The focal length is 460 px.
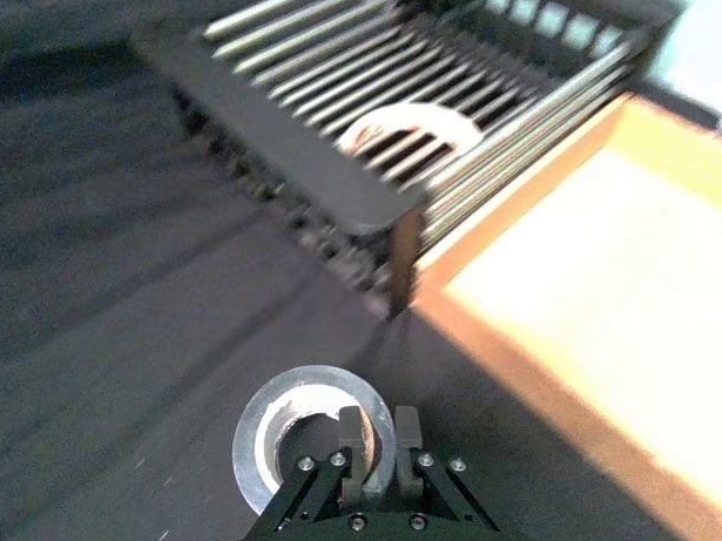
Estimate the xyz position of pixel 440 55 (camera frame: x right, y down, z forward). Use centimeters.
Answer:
(6.7, -18.0, 38.9)

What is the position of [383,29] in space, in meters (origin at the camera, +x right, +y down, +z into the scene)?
(0.019, -0.209, 0.403)

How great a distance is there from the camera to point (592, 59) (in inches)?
12.52

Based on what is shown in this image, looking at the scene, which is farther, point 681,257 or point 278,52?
point 278,52

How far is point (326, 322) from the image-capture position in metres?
0.25

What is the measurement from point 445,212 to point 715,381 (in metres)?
0.16

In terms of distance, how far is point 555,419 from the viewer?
212 mm

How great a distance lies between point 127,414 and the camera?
228 mm

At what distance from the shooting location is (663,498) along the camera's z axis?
0.18 meters

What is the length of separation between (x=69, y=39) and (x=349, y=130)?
1.083ft

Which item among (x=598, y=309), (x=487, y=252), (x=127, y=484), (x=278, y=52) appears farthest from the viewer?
(x=278, y=52)

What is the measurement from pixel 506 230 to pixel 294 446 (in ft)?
0.57

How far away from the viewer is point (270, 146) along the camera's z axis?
21.1 centimetres

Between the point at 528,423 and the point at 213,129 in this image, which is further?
the point at 213,129

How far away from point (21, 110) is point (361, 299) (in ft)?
1.12

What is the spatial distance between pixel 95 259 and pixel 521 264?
0.853 ft

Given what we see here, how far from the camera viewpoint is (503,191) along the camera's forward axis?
0.820ft

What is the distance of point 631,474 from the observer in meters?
0.19

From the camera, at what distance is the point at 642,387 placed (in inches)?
8.81

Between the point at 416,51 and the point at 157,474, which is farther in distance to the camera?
the point at 416,51

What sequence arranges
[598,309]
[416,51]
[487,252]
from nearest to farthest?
[598,309]
[487,252]
[416,51]

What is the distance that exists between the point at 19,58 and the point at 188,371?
0.39 meters

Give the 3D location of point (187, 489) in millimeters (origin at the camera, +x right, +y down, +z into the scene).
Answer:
(-79, 100, 206)
